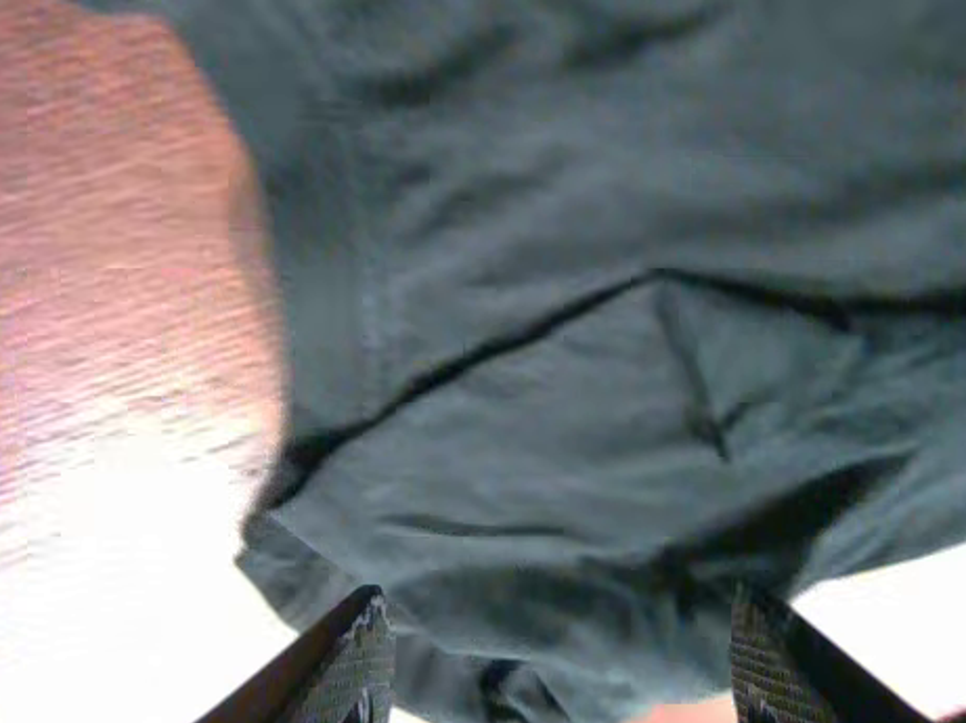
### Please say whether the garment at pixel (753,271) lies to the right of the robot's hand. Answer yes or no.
Yes.

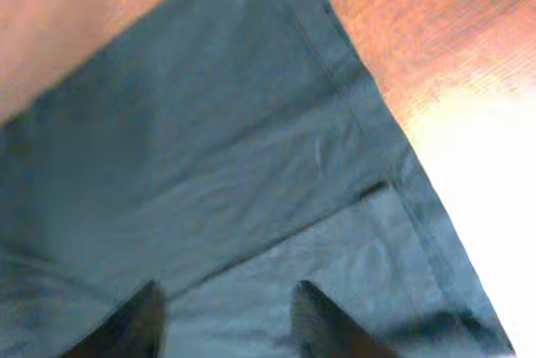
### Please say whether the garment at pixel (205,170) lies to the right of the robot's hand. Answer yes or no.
No.

